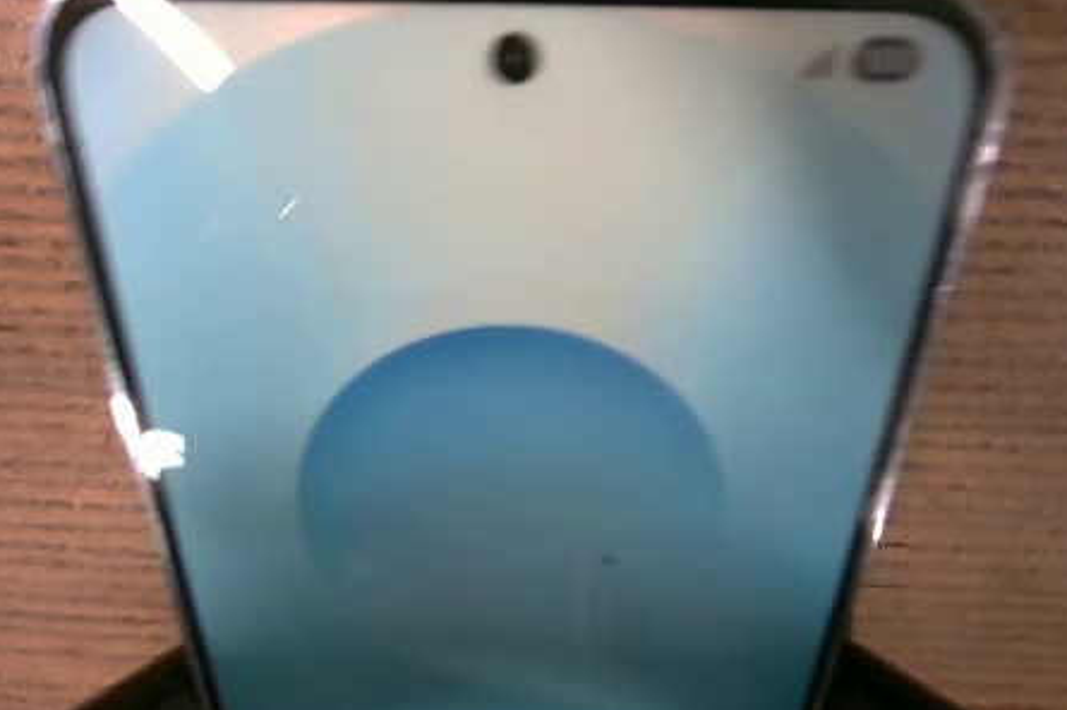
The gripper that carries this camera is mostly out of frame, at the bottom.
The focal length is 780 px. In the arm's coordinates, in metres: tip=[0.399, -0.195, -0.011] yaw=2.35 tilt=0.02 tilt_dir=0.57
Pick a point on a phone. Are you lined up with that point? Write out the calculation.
Phone: pixel (521, 233)
Where the gripper would land: (518, 682)
Gap right in the picture: about 0.001 m
Gap up in the picture: about 0.058 m
Picture right, in the arm's axes = (cos(yaw), sin(yaw)) = (cos(2.35), sin(2.35)) = (-0.703, 0.711)
Picture up, in the arm's axes = (-sin(yaw), cos(yaw)) = (-0.711, -0.703)
Move = gap right * picture right + gap up * picture up = 0.001 * (-0.703, 0.711) + 0.058 * (-0.711, -0.703) = (-0.042, -0.040) m
Goal = tip + move = (0.399, -0.195) + (-0.042, -0.040) = (0.357, -0.235) m
Length of the move = sqrt((-0.042)^2 + (-0.040)^2) = 0.058 m
Lined up (within 0.02 m)? 0.058 >= 0.02, so no
